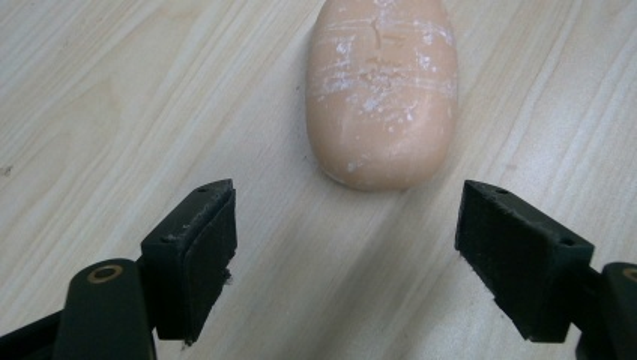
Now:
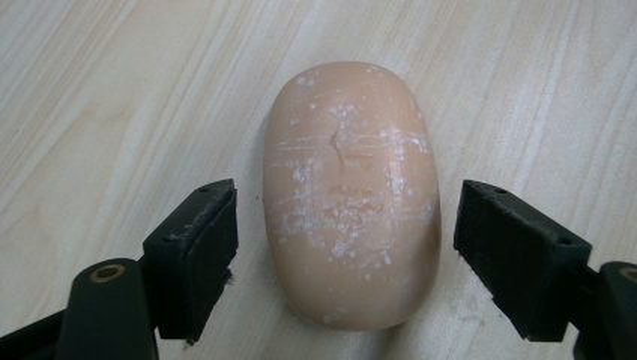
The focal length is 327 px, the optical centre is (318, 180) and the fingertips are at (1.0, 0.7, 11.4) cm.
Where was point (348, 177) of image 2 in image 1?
[383, 51]
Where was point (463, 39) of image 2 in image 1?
out of view
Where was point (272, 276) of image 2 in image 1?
[303, 151]
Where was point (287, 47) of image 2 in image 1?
out of view
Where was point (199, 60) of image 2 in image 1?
out of view
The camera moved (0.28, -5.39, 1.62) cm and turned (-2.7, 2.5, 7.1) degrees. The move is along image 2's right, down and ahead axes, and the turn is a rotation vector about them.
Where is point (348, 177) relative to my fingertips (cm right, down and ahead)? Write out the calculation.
Same point in image 1: (383, 51)
Lens distortion: small
With the camera's turn undone = (383, 51) rotated by (2.7, -2.5, -7.1) degrees = (352, 27)
Shift in y = 27 - 177 = -150 px
Pixels from centre = 27 - 180 = -153 px
Depth = (focal length * move down - pixels from centre * move ahead) / shift = (327 * (-5.39) - (-153) * 1.62) / (-150) = (-1762.53 - (-247.86)) / (-150) = -1514.67 / (-150) = 10.1 cm
Right of the camera = (x - centre x) * depth / focal length = (348 - 318) * 10.1 / 327 = 0.9 cm
Down from the camera = (y - centre y) * depth / focal length = (177 - 180) * 10.1 / 327 = -0.1 cm
From the fingertips = (right, down, depth) - fingertips = (0.9, -0.1, 10.1) - (1.0, 0.7, 11.4) = (-0.1, -0.8, -1.3) cm
Between the fingers? maybe
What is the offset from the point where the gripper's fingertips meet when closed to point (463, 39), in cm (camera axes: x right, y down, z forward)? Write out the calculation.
Same point in image 1: out of view, so can't triangulate
Depth ~ 13.6 cm
Right of the camera = (x - centre x) * depth / focal length = (463 - 318) * 13.6 / 327 = 6.0 cm
Down from the camera = (y - centre y) * depth / focal length = (39 - 180) * 13.6 / 327 = -5.9 cm
From the fingertips = (right, down, depth) - fingertips = (6.0, -5.9, 13.6) - (1.0, 0.7, 11.4) = (5.0, -6.6, 2.2) cm
Between the fingers? no
